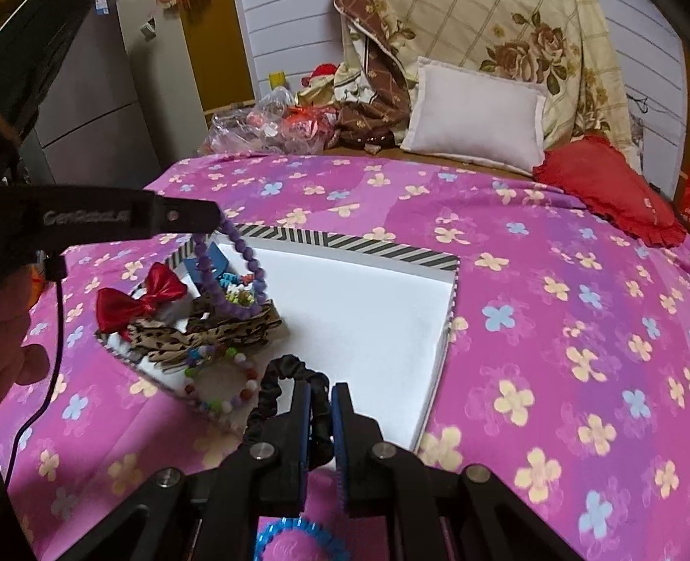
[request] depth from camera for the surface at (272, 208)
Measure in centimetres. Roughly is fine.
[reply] 50 cm
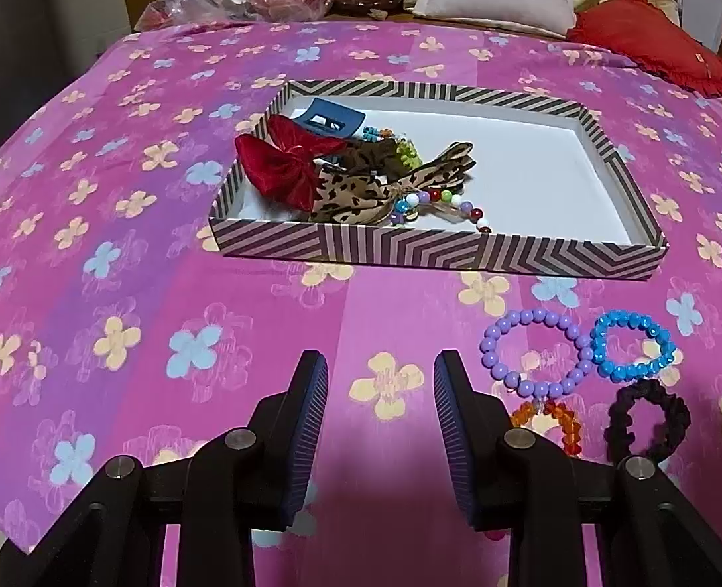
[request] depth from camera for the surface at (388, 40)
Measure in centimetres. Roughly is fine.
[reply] 58 cm
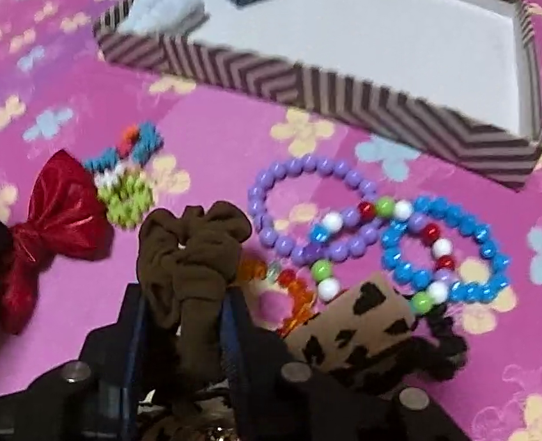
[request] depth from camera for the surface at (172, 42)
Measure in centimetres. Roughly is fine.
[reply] 24 cm
